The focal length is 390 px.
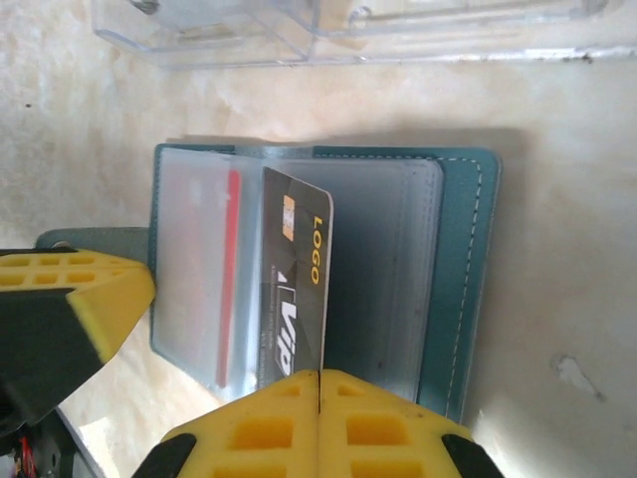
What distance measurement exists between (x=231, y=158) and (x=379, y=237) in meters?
0.068

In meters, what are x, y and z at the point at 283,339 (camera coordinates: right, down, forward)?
(-0.010, 0.028, 0.115)

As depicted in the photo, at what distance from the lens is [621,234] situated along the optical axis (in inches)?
3.21

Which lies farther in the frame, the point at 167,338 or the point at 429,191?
the point at 167,338

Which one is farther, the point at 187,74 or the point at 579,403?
the point at 187,74

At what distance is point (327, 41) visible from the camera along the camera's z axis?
0.414 feet

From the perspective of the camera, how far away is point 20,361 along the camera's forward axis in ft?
0.459

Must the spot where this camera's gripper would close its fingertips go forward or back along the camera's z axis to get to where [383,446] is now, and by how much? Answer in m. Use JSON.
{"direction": "back", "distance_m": 0.032}

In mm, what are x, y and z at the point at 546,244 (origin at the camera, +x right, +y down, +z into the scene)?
(53, 0, 90)

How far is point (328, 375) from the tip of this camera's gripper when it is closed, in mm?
10

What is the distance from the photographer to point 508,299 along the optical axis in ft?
0.315

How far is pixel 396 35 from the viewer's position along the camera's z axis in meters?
0.111

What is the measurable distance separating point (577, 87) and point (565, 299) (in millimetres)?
47

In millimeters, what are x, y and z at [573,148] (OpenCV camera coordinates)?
(57, -21, 86)

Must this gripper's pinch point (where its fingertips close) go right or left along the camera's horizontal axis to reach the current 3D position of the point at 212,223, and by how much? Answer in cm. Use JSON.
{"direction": "left", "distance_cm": 4.2}

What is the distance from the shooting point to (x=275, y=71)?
0.142 meters

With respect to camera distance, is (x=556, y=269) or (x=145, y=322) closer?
(x=556, y=269)

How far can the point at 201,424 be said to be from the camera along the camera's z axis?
0.068 m

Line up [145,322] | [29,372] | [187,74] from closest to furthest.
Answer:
[29,372] → [187,74] → [145,322]

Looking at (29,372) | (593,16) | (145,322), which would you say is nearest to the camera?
(593,16)

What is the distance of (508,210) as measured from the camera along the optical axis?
0.312ft

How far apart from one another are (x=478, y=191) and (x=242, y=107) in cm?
10.2

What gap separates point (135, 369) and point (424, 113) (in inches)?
8.06

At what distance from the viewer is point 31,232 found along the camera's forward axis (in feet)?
1.070

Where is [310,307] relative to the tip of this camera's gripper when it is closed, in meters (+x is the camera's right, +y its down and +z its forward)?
(-0.003, -0.019, 0.004)

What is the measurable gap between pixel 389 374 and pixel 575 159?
6.9 centimetres

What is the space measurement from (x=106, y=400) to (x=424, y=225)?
24.3cm
